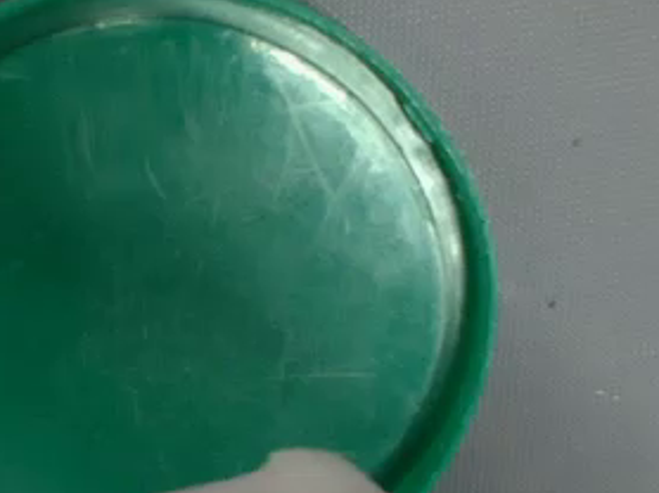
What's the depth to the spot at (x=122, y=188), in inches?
7.2 in.
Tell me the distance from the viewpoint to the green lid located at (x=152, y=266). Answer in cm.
18.8 cm.
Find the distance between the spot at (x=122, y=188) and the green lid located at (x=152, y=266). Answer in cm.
1.1 cm.
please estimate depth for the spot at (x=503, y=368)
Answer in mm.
200 mm.
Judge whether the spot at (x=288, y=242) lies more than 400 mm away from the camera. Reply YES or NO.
NO.
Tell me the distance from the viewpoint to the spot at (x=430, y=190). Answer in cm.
18.8 cm.
